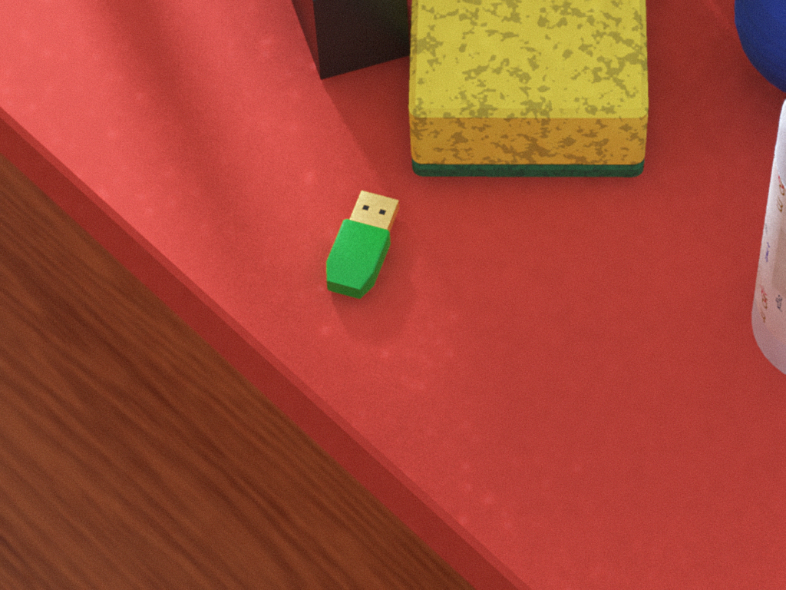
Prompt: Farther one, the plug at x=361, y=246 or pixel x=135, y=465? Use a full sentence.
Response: Of the pair the plug at x=361, y=246 and pixel x=135, y=465, the one farther out is pixel x=135, y=465.

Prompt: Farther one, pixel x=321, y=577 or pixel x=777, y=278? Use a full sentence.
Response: Of the pair pixel x=321, y=577 and pixel x=777, y=278, the one farther out is pixel x=321, y=577.

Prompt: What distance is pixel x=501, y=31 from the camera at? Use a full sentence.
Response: Measured from the camera, pixel x=501, y=31 is 82.2 cm away.

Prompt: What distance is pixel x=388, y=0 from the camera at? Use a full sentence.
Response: The image puts pixel x=388, y=0 at a depth of 83.3 cm.

